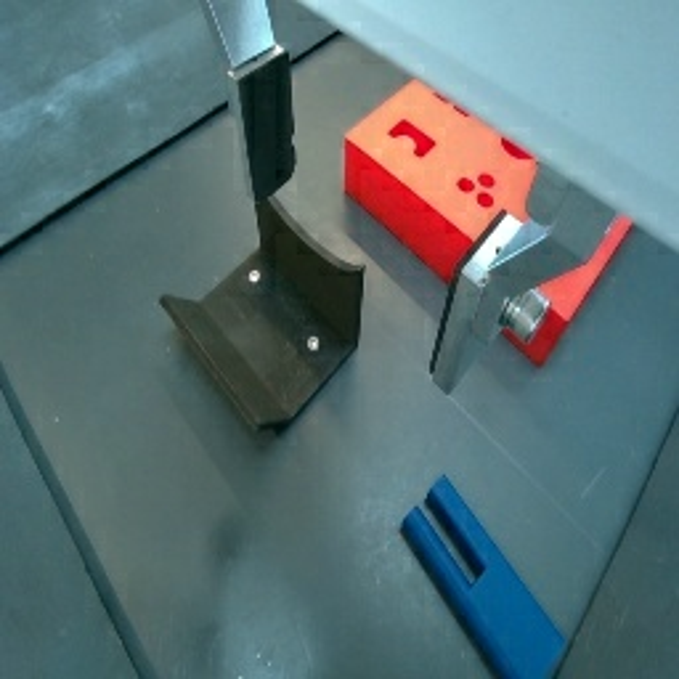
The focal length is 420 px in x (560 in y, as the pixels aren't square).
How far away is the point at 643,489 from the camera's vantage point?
0.971 ft

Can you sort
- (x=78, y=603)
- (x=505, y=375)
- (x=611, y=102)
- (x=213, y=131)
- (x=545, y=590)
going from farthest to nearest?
(x=213, y=131), (x=505, y=375), (x=545, y=590), (x=78, y=603), (x=611, y=102)

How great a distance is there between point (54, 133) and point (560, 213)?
0.470 m

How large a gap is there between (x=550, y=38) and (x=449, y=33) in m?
0.017

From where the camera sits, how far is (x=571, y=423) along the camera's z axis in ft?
1.048

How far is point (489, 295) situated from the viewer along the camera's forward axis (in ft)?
0.350

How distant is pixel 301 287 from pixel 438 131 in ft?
0.578

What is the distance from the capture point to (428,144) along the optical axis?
1.291 feet

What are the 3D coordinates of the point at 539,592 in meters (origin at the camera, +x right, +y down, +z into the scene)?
(0.135, 0.124, 0.267)

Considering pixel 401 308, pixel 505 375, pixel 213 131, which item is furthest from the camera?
pixel 213 131

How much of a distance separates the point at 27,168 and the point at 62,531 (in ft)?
0.906

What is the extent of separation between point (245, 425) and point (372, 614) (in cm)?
13.5

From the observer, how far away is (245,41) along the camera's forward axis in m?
0.134

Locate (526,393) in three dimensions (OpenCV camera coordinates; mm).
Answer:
(156, 33, 330)

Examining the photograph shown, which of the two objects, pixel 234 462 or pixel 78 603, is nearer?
pixel 78 603

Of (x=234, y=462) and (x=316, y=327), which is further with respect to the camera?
(x=316, y=327)

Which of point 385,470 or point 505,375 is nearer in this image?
point 385,470

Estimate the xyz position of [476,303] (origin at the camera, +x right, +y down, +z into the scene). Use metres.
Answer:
(0.038, -0.007, 0.110)

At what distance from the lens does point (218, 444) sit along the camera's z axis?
1.017 ft

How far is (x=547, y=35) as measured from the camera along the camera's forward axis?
0.064m

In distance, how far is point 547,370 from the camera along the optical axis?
0.340 metres

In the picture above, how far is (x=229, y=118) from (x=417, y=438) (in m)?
0.357

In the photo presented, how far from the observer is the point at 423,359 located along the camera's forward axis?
343 mm
